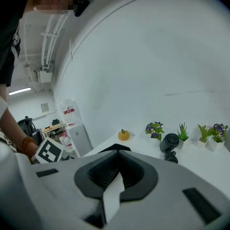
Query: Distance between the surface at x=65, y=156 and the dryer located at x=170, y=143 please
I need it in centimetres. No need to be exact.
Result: roughly 40 centimetres
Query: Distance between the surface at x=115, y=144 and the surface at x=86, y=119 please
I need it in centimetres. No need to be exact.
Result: roughly 80 centimetres
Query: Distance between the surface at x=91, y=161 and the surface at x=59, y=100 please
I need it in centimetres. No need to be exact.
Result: roughly 328 centimetres
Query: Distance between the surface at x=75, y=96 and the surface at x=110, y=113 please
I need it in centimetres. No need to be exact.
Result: roughly 90 centimetres
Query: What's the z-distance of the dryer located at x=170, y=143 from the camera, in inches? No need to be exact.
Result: Roughly 9 inches from the viewpoint.
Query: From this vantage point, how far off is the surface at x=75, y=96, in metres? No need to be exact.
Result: 1.16 metres.
